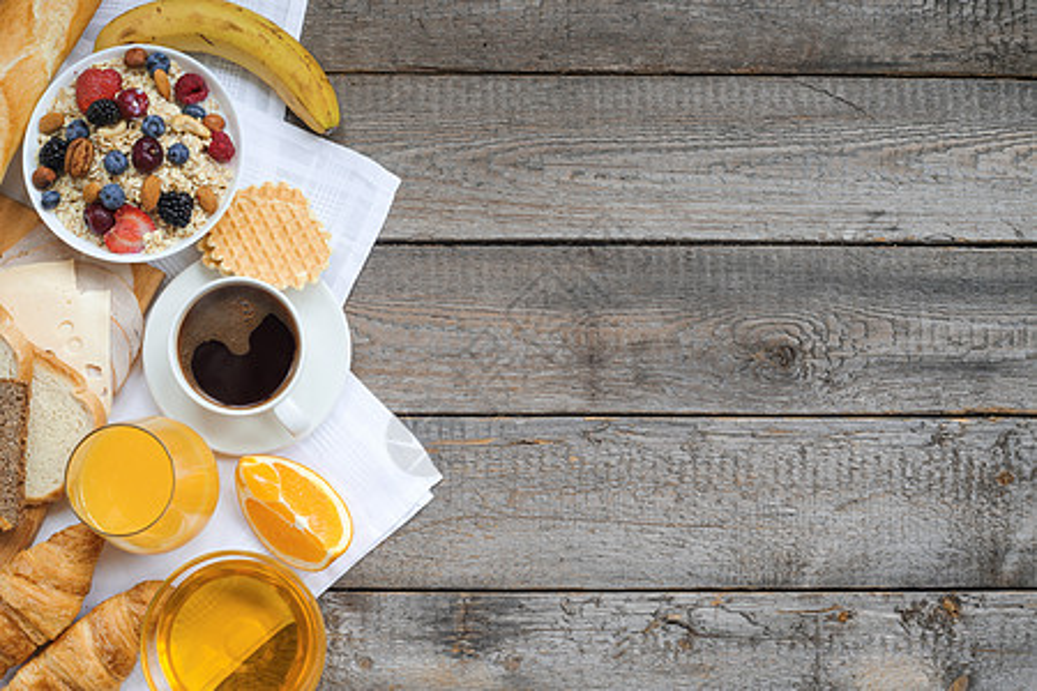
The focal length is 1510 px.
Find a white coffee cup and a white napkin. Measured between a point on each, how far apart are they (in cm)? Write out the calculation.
White coffee cup: pixel (286, 385), depth ≈ 102.7 cm
White napkin: pixel (358, 413), depth ≈ 107.6 cm
Difference across the image ≈ 4.8 cm
Depth difference = 107.6 - 102.7 = 4.9 cm
Straight-line distance = sqrt(difference across the image^2 + depth difference^2) = sqrt(4.8^2 + 4.9^2) = 6.9 cm
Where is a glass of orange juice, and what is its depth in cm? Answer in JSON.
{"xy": [144, 484], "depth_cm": 100.1}
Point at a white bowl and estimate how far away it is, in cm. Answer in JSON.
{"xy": [47, 109], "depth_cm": 103.0}
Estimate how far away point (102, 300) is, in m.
1.051
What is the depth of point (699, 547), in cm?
109.1
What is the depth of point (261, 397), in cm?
103.5
